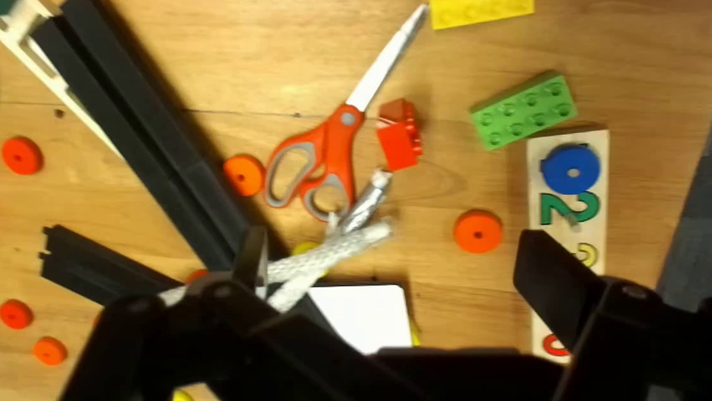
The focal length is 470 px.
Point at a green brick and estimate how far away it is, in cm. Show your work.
Pixel: (534, 106)
Opposite edges: (513, 88), (532, 133)
Apparent span = √((532 - 513)² + (133 - 88)²) = 49 px
Physical span ≈ 3.6 cm
Depth = focal length · physical span / apparent span = 470 · 3.6 / 49 = 34.5 cm
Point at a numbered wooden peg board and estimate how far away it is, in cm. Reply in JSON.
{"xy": [568, 156], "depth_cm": 33.9}
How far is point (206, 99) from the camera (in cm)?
39.8
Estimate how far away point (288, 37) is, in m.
0.36
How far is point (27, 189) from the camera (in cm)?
47.8
